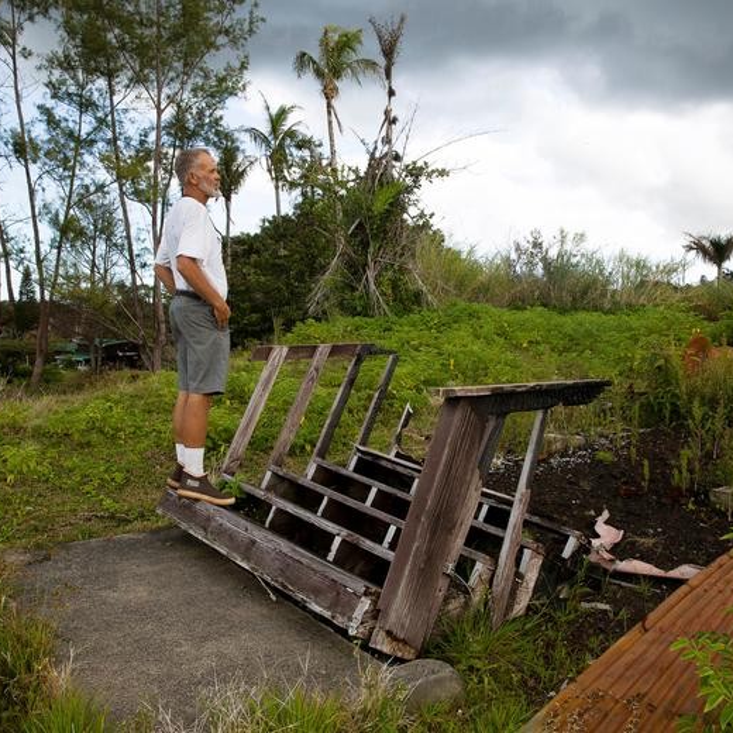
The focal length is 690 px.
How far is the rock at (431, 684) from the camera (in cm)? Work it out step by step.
Edge pixels: (391, 683), (463, 683)
Actual size ~ 27.1 cm
Size in pixels = 463 - 391 = 72 px
Depth = focal length * actual size / size in pixels = 690 * 27.1 / 72 = 259.7 cm
